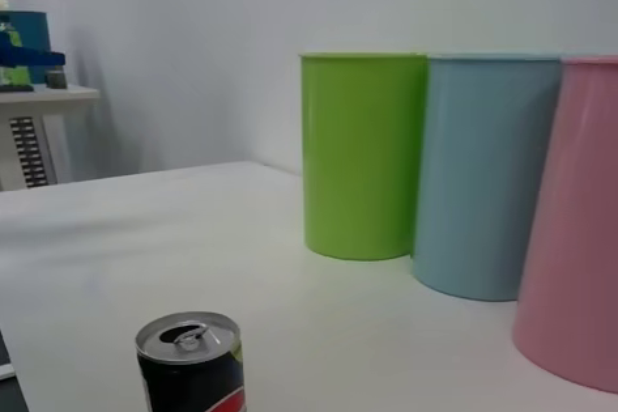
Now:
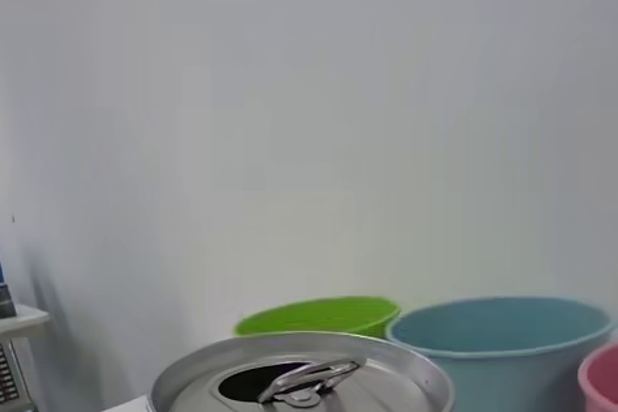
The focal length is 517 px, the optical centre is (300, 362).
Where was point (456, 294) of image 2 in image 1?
hidden
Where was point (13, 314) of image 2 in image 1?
[64, 86]
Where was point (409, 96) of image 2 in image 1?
out of view
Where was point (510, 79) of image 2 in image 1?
out of view
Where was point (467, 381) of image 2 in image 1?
[482, 83]
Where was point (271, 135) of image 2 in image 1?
out of view
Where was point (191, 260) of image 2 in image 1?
[252, 37]
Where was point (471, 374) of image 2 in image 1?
[486, 76]
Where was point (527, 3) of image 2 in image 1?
out of view
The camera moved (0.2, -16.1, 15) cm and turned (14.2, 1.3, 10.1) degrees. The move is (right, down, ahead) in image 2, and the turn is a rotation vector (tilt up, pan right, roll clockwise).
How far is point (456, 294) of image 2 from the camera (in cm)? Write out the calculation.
Same point in image 1: hidden, so can't triangulate
Estimated depth ≈ 56.1 cm
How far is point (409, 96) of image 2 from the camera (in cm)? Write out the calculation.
Same point in image 1: out of view, so can't triangulate
Estimated depth ≈ 52.6 cm
